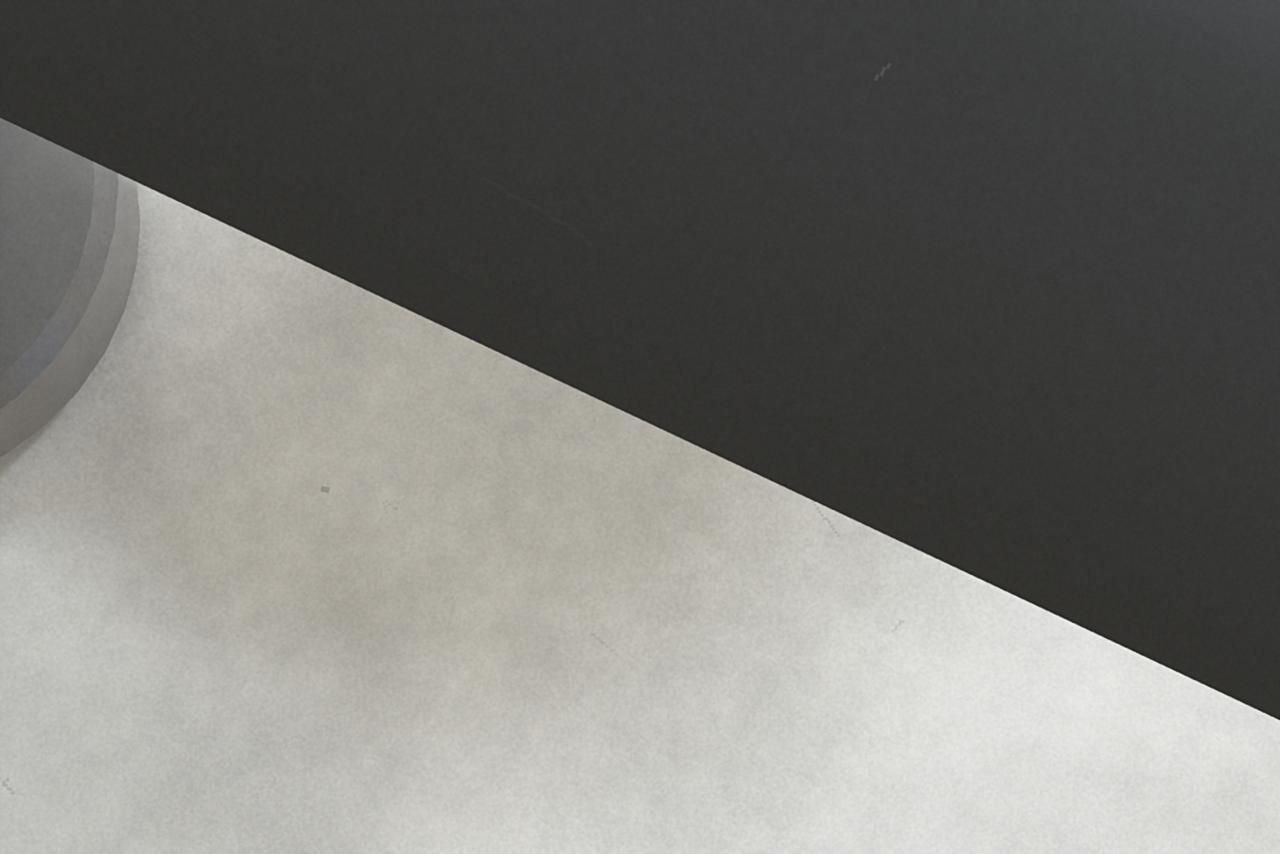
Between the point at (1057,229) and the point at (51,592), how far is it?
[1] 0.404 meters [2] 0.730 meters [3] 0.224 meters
1

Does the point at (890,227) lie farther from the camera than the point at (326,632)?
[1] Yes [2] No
2

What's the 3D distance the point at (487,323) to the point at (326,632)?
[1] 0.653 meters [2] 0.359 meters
2

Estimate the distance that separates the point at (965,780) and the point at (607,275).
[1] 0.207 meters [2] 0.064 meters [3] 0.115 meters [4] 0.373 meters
4

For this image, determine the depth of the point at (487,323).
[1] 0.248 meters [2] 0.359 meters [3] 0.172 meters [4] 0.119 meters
1

